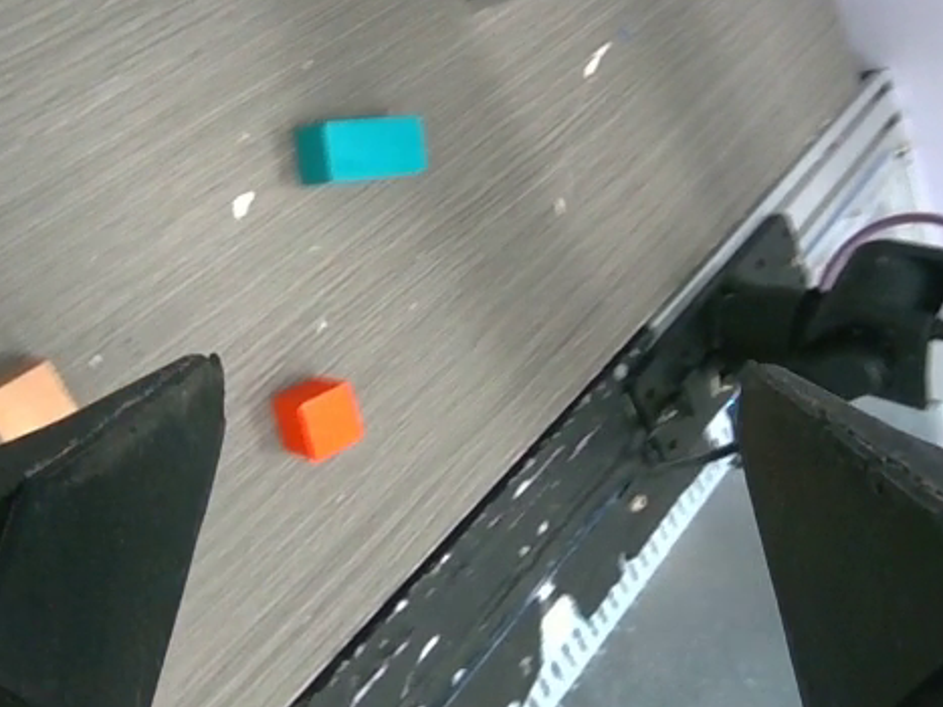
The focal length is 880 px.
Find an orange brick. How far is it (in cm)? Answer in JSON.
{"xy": [318, 415], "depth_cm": 35.3}
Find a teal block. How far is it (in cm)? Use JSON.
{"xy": [370, 148], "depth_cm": 36.7}
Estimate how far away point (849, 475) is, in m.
0.102
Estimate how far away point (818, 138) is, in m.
0.664
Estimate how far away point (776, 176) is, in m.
0.627
